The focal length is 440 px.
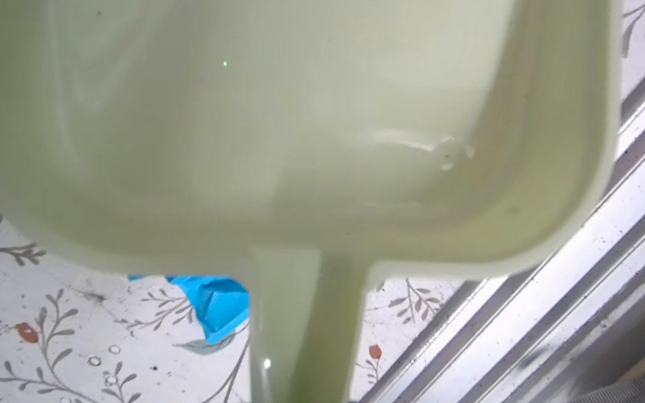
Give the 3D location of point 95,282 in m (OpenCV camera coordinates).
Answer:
(-0.096, 0.031, 0.181)

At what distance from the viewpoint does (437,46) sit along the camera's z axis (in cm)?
10.5

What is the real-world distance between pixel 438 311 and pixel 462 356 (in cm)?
3.1

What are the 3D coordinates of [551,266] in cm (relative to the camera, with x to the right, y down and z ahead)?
(10.1, 2.6, 20.3)

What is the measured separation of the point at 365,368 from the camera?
0.219 metres

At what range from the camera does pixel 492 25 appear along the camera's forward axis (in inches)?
4.12

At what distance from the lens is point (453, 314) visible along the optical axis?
0.210m

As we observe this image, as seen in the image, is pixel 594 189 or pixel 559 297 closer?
pixel 594 189

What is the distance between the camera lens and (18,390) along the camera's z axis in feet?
0.665

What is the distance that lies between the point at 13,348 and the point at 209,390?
0.089 meters

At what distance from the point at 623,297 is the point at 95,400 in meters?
0.252

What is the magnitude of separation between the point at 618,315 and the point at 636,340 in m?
0.019

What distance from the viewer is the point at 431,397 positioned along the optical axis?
23.3cm

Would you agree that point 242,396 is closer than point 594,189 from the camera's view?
No

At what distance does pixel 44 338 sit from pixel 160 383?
5.5 centimetres

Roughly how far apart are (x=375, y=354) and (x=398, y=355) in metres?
0.012

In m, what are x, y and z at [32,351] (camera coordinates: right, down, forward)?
(-0.131, 0.063, 0.194)

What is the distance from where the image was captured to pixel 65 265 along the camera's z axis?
0.177 meters

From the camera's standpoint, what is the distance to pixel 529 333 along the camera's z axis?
0.222 meters

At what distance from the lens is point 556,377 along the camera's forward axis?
0.764 ft
